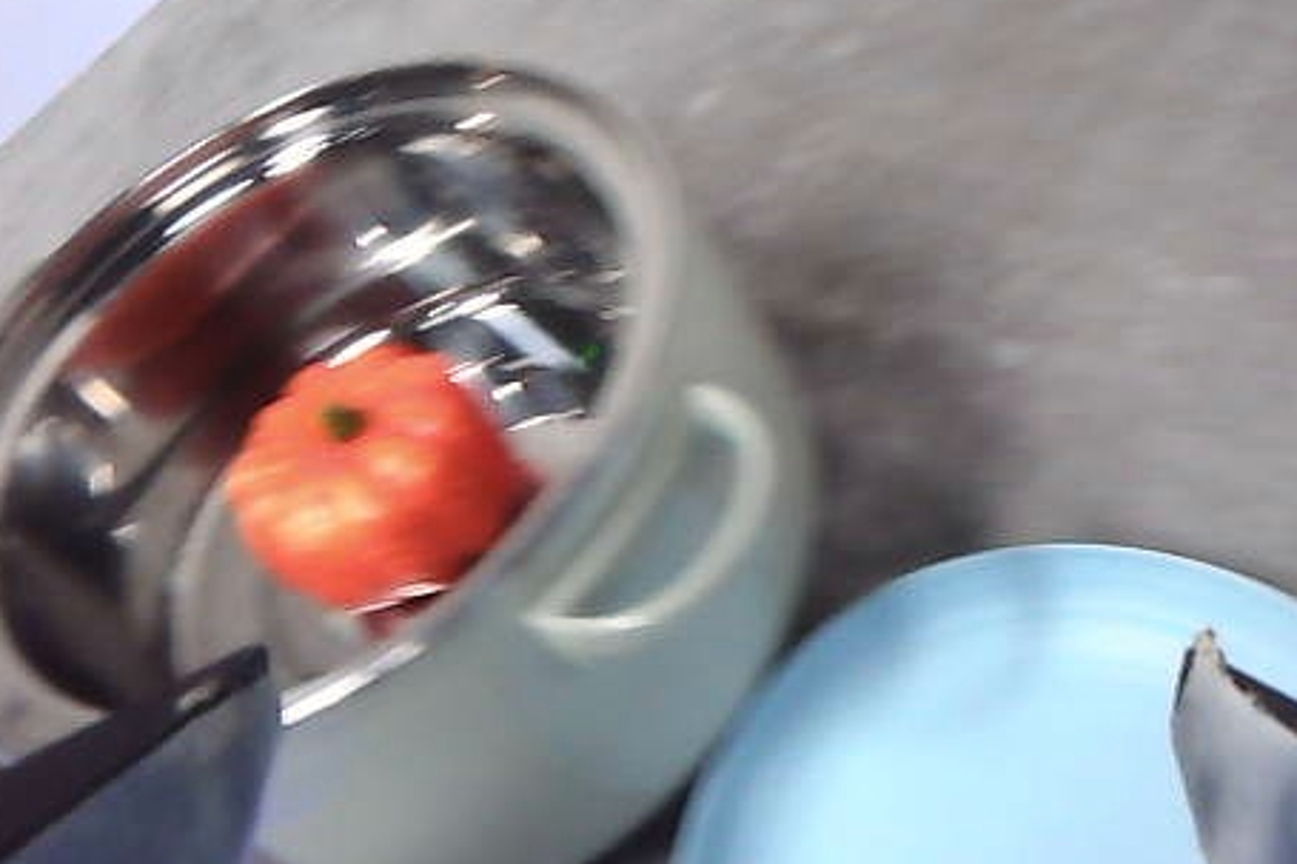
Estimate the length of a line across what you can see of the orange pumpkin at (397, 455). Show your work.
Physical span ≈ 7.3 cm
Opposite edges: (277, 576), (462, 391)
Span in pixels = √((462 − 277)² + (576 − 391)²) = 262 px
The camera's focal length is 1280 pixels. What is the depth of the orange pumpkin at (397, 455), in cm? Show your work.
Depth = focal length × physical span ÷ span in pixels = 1280 × 7.3 ÷ 262 = 35.7 cm
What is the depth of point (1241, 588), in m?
0.34
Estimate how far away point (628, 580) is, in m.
0.30
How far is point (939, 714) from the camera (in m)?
0.37
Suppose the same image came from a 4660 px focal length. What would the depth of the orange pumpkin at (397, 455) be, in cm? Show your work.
Depth = focal length × physical span ÷ span in pixels = 4660 × 7.3 ÷ 262 = 129.8 cm
